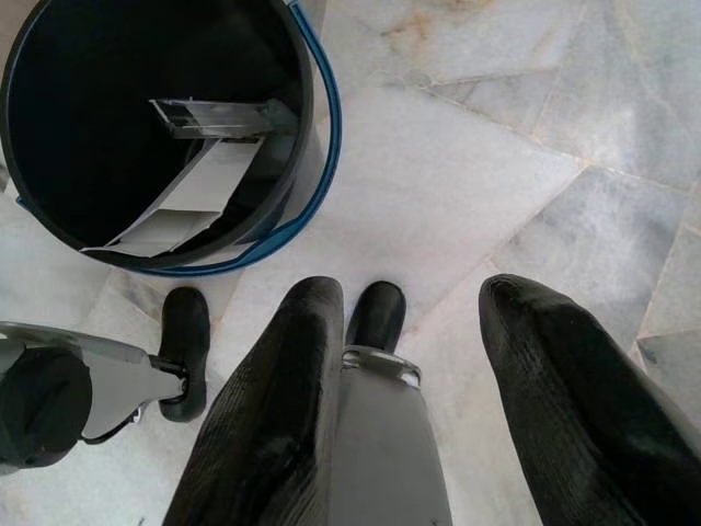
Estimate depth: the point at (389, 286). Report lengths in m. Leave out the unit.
0.625
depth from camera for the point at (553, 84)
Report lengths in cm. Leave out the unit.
62.6
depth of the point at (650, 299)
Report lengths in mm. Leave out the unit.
622
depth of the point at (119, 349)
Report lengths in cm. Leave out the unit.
41.8
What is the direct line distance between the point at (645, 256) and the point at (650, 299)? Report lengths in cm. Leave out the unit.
6.1
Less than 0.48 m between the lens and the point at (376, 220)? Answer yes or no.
No
